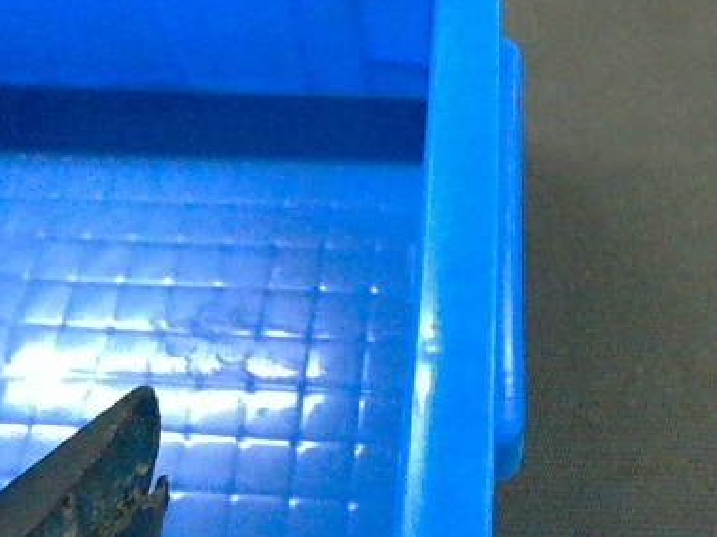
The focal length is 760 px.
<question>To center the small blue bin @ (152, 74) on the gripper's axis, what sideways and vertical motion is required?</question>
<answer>13.7cm to the left, 4.6cm down</answer>
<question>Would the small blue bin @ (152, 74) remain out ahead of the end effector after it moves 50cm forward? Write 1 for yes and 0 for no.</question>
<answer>0</answer>
